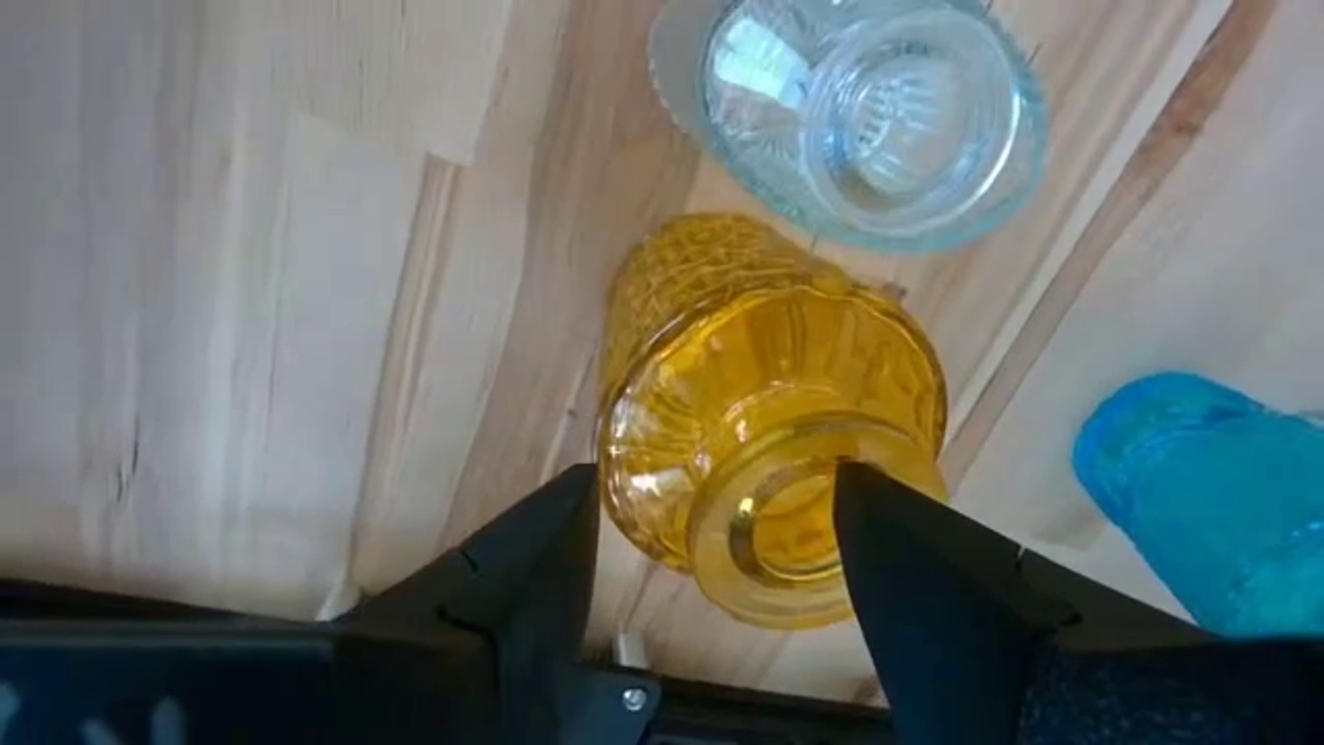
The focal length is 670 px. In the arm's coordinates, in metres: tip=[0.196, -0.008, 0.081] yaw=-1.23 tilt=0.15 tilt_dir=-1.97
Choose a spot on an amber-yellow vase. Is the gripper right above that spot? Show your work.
Amber-yellow vase: pixel (774, 373)
Spot straight below the gripper: (727, 492)
Offset right in the picture ≈ 0.010 m
Offset up in the picture ≈ 0.016 m
Picture right, in the arm's axes = (cos(yaw), sin(yaw)) = (cos(-1.23), sin(-1.23)) = (0.334, -0.942)
Picture up, in the arm's axes = (-sin(yaw), cos(yaw)) = (0.942, 0.334)
Move = offset right × picture right + offset up × picture up = 0.010 × (0.334, -0.942) + 0.016 × (0.942, 0.334) = (0.018, -0.004) m
Target = tip + move = (0.196, -0.008) + (0.018, -0.004) = (0.214, -0.012) m
Length of the move = √(0.018² + (-0.004)²) = 0.018 m
Lined up (within 0.02 m)? 0.018 < 0.02, so yes
